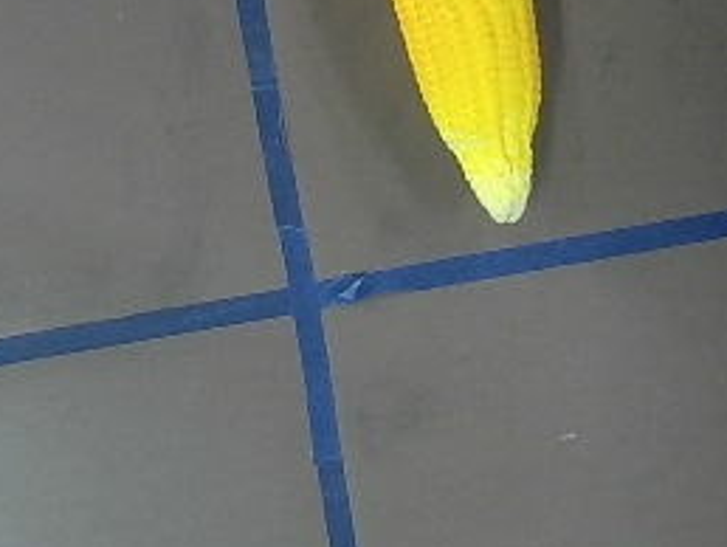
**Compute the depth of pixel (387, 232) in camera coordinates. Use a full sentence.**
Seen from the camera, pixel (387, 232) lies at a depth of 0.484 metres.

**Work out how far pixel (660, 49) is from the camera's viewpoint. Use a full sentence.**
The camera is separated from pixel (660, 49) by 0.490 metres.

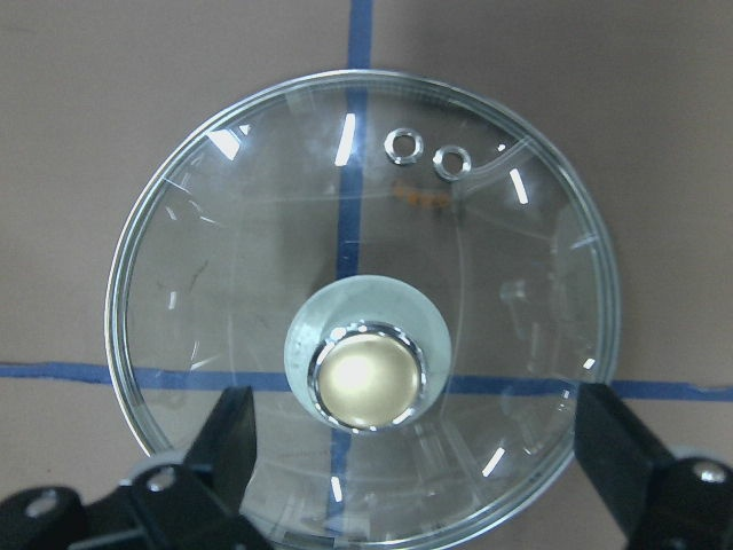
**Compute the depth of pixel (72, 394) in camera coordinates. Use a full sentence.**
Seen from the camera, pixel (72, 394) lies at a depth of 0.252 metres.

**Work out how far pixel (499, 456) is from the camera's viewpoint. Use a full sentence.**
The camera is separated from pixel (499, 456) by 0.268 metres.

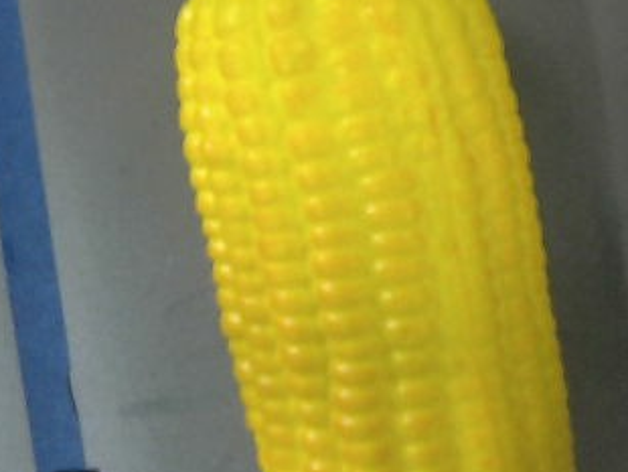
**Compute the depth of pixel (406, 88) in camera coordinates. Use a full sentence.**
Seen from the camera, pixel (406, 88) lies at a depth of 0.125 metres.

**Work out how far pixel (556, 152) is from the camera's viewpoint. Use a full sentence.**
The camera is separated from pixel (556, 152) by 0.168 metres.

